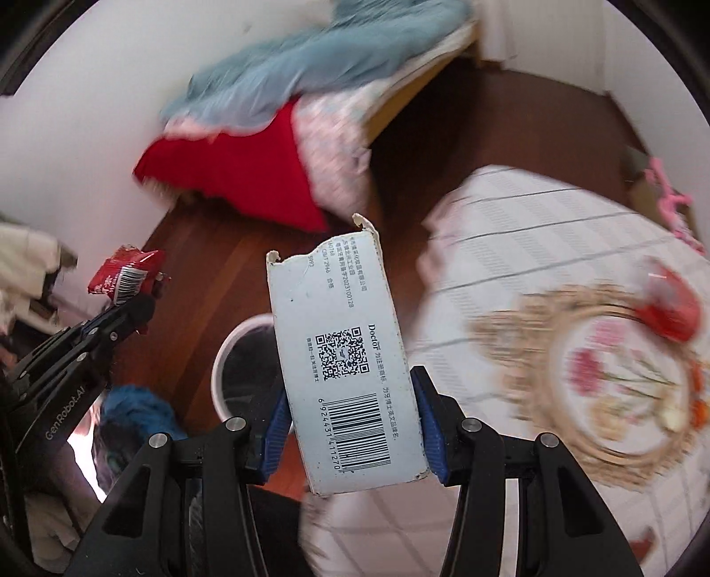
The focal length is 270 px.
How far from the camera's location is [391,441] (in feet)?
0.286

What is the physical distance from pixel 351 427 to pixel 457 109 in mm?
1581

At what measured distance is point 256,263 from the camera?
97.8cm

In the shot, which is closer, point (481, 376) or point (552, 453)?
point (552, 453)

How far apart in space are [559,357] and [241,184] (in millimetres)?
950

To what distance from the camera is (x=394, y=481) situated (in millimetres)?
84

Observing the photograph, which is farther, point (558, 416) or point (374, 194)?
point (374, 194)

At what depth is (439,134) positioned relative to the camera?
103.9 cm

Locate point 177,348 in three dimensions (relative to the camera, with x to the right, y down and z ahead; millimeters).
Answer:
(-705, 185, 928)

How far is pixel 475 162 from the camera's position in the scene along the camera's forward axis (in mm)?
898

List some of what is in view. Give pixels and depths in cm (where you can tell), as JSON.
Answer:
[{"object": "bin", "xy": [222, 360], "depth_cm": 51.4}, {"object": "torn white box", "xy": [342, 351], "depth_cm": 9.6}, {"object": "wrapper", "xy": [124, 278]}, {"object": "red can", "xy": [675, 306]}, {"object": "checked cloth", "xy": [533, 231], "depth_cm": 25.8}]

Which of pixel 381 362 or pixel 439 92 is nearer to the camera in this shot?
pixel 381 362

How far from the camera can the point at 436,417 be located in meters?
0.078

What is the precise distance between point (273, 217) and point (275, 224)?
15.3 centimetres

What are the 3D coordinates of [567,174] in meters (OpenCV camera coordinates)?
(0.856, -0.513, 0.757)

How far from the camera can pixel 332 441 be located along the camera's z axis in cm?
8.8

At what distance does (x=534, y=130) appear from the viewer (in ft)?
2.983

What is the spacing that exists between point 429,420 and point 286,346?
0.188ft
